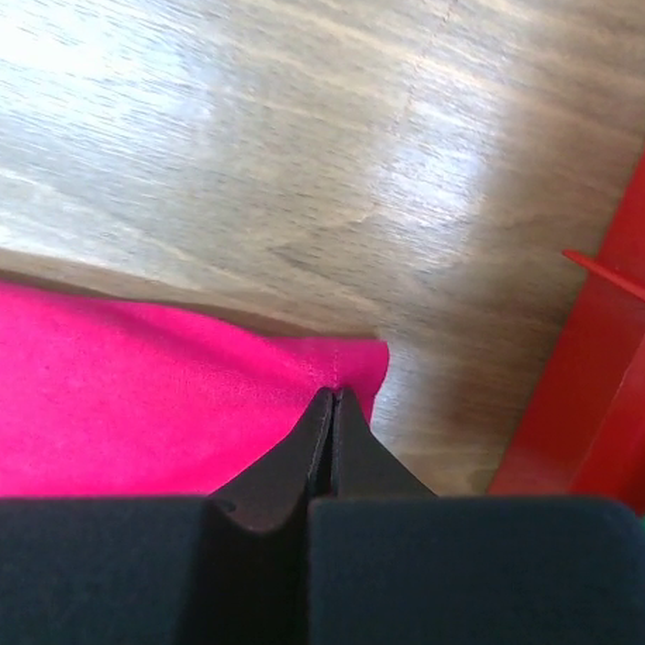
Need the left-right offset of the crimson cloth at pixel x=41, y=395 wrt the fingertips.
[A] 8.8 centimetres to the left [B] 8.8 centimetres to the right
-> [A]
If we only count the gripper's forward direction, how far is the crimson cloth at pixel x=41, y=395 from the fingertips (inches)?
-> 0.4 inches
